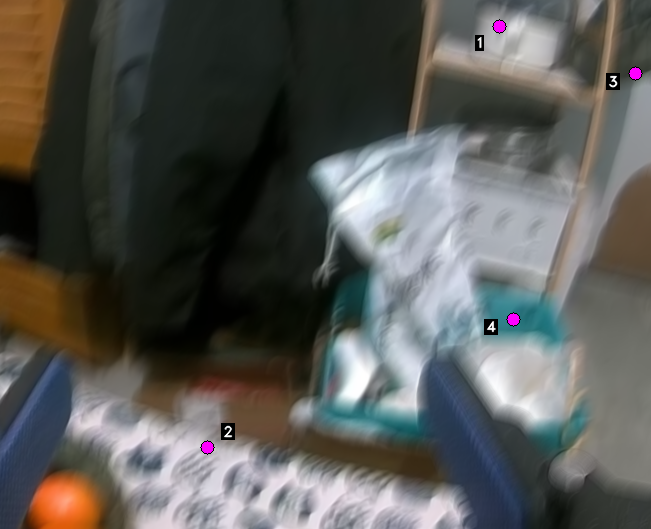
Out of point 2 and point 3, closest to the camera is point 2.
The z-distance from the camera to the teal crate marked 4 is 836 millimetres.
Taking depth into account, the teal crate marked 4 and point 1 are 467 millimetres apart.
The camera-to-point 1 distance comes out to 756 millimetres.
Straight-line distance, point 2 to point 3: 872 millimetres.
